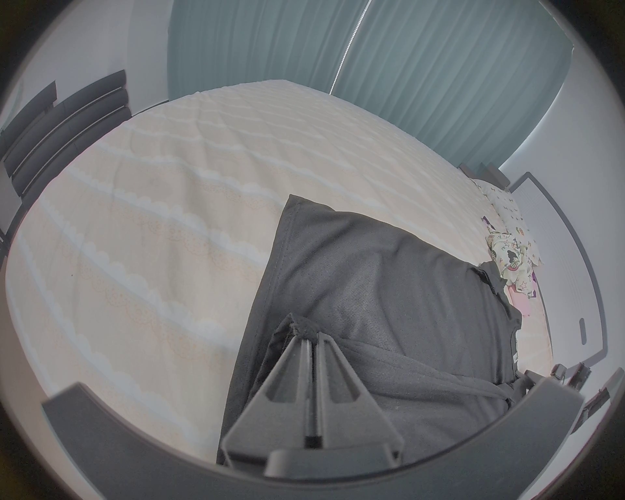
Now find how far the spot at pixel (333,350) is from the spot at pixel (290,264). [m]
0.093 meters
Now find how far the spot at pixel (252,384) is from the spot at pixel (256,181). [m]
0.212 meters
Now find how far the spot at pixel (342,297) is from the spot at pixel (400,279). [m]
0.083 meters
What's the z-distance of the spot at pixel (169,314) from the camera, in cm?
10.3 centimeters
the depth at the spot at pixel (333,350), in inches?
2.8 inches
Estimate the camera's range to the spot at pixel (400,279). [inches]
7.2 inches
